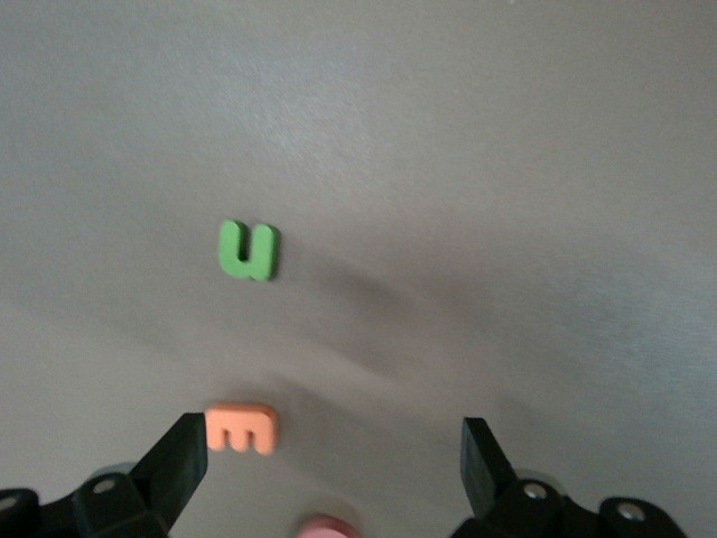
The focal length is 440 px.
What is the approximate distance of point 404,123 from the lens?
0.585ft

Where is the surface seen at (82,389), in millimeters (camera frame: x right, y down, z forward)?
(-139, 57, 214)

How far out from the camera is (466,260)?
185mm

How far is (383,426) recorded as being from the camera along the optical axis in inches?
7.90

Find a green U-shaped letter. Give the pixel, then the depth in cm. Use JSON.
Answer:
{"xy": [248, 251], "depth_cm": 19.3}

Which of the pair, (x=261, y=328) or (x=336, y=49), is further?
(x=261, y=328)

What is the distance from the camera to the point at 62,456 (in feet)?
0.726

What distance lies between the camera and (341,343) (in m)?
0.196

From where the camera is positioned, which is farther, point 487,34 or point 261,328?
point 261,328

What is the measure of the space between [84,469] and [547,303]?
0.241 meters

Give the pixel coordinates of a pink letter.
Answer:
[323,527]

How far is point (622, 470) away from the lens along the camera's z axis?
193mm

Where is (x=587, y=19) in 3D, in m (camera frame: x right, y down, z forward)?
(0.087, -0.098, 0.165)

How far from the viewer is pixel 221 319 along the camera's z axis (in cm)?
20.0

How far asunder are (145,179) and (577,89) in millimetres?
186

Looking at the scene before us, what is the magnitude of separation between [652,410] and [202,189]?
0.219 meters

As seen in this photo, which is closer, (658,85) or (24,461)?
(658,85)

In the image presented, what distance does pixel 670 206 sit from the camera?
6.82 inches

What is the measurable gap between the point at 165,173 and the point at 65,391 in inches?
4.81
